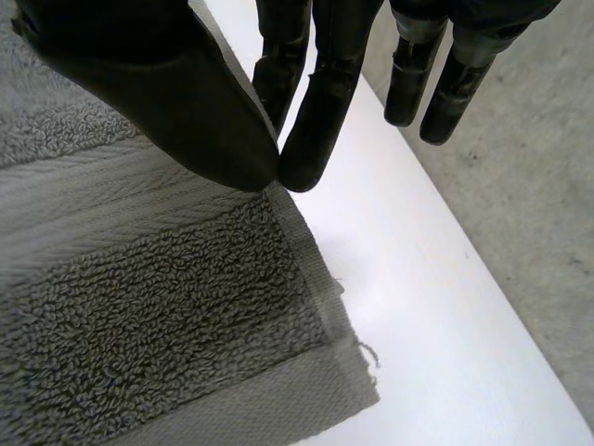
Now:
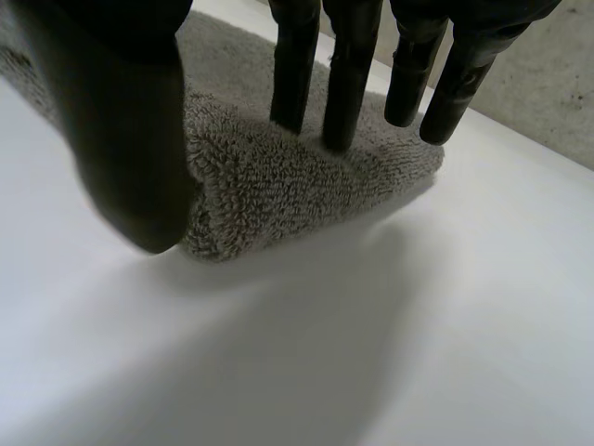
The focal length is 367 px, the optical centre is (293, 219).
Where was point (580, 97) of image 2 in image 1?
[475, 156]
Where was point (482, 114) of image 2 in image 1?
[399, 136]
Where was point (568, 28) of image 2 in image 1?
[491, 93]
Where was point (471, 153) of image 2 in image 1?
[349, 167]
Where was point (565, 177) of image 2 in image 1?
[422, 219]
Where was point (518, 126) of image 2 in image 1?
[424, 159]
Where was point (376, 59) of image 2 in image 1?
hidden
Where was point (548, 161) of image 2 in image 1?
[421, 199]
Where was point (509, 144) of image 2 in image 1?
[398, 172]
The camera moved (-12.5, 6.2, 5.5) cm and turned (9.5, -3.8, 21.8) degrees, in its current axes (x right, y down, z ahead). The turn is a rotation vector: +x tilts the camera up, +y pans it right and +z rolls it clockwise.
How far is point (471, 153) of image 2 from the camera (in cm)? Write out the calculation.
In image 1: (349, 167)
Lens distortion: small
Without the rotation = (349, 167) rotated by (-9.5, 3.8, -21.8) degrees = (361, 205)
Shift in x = 361 − 471 = -110 px
Pixels from centre = 361 − 293 = 68 px
Depth = (focal length × move right − pixels from centre × move ahead) / shift = (367 × (-12.5) − 68 × 5.5) / (-110) = (-4587.5 − 374) / (-110) = -4961.5 / (-110) = 45.1 cm
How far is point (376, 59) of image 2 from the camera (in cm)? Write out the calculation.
In image 1: hidden, so can't triangulate
Depth ≈ 69.3 cm
